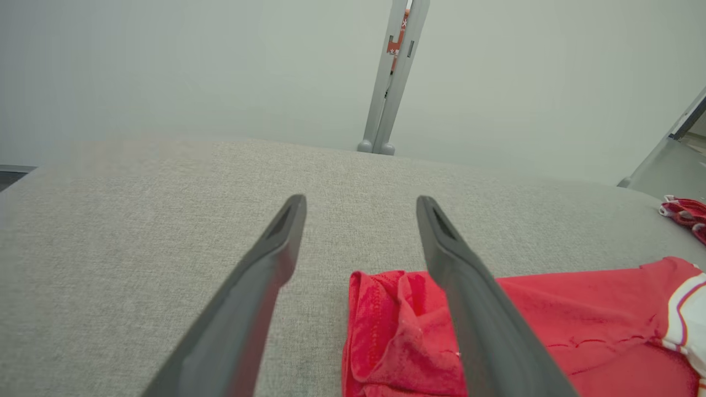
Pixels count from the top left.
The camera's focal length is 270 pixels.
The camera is 0.189 m above the table.
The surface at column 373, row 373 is 0.023 m above the table.
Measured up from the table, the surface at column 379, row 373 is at 0.023 m.
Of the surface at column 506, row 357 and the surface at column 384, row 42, the surface at column 384, row 42 is lower.
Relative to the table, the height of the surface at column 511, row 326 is 0.137 m.
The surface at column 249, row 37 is 0.079 m above the table.
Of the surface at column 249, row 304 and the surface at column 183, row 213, the surface at column 183, row 213 is lower.
